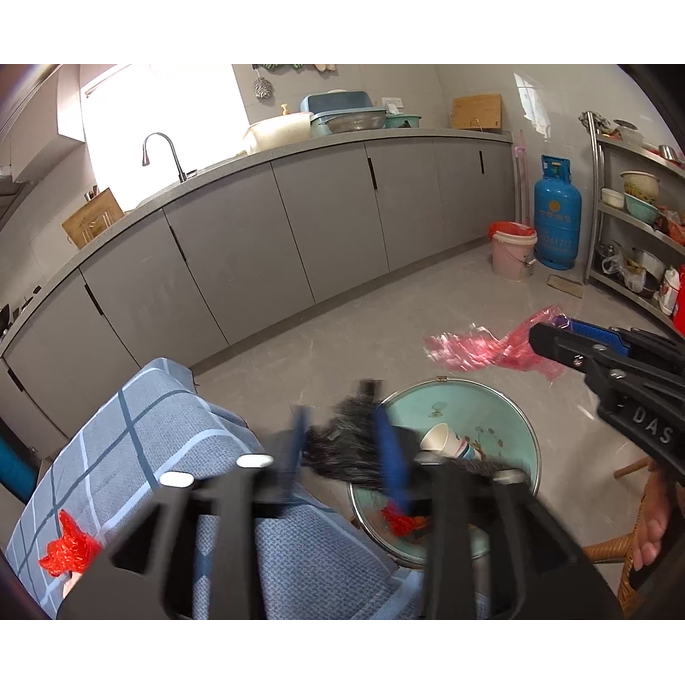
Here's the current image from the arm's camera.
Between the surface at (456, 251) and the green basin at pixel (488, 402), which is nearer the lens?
The green basin at pixel (488, 402).
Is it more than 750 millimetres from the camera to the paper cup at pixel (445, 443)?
No.
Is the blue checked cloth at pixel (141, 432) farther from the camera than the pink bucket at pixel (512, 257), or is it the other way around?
The pink bucket.
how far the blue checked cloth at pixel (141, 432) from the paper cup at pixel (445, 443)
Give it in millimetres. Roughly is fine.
Roughly 388 millimetres.
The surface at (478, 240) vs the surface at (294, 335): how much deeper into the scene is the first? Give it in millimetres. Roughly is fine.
Roughly 264 millimetres.
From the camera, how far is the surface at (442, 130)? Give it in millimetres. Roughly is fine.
Roughly 923 millimetres.
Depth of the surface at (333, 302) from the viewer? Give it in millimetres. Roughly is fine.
Roughly 1214 millimetres.
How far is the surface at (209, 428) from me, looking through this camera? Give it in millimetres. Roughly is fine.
Roughly 224 millimetres.
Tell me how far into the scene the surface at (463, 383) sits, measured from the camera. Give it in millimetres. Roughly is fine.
Roughly 295 millimetres.
